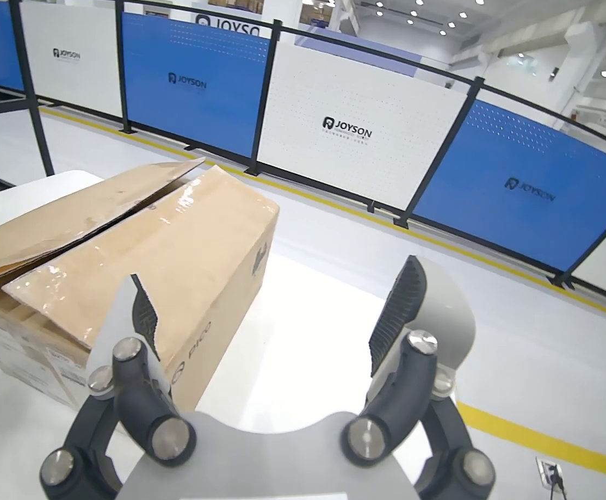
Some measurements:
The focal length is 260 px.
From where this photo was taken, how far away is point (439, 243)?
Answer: About 228 cm
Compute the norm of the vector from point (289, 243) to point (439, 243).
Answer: About 138 cm
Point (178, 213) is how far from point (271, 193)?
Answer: About 193 cm
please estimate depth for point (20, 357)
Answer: About 21 cm
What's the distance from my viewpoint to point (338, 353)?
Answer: About 42 cm
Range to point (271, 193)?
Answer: About 217 cm
